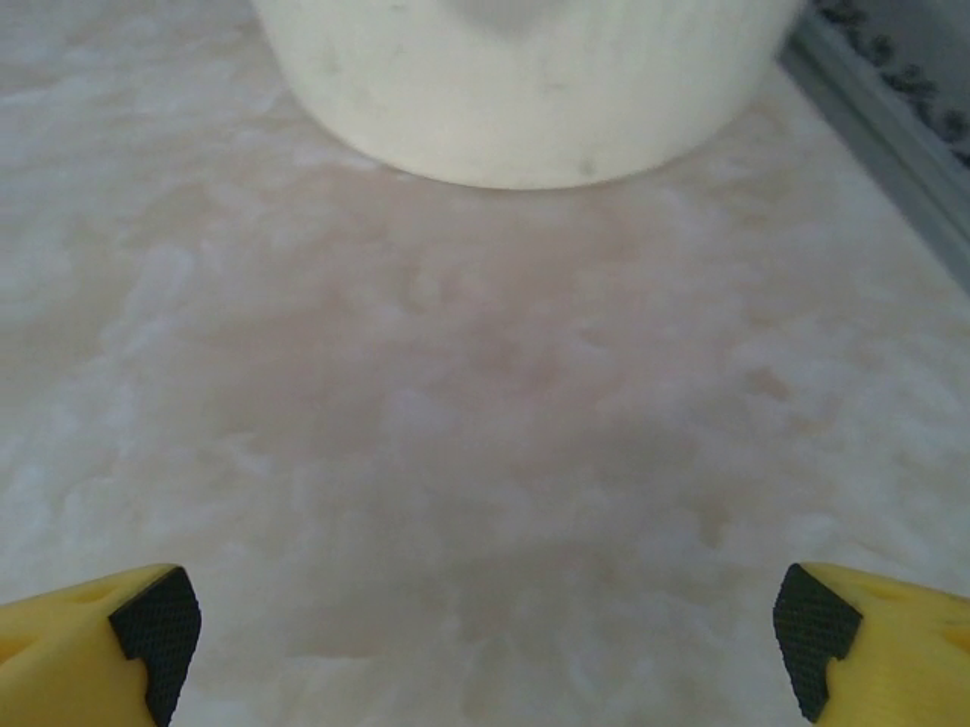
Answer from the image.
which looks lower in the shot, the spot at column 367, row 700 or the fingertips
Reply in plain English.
In the shot, the spot at column 367, row 700 appears lower than the fingertips.
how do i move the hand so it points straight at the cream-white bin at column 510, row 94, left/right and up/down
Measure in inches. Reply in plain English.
Centering the claw on the cream-white bin means moving it 0.3 in right and 2.7 in up.
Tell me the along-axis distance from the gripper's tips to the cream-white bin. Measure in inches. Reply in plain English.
To be level with the cream-white bin, the gripper must still advance 4.7 in.
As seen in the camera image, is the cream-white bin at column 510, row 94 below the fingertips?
No.
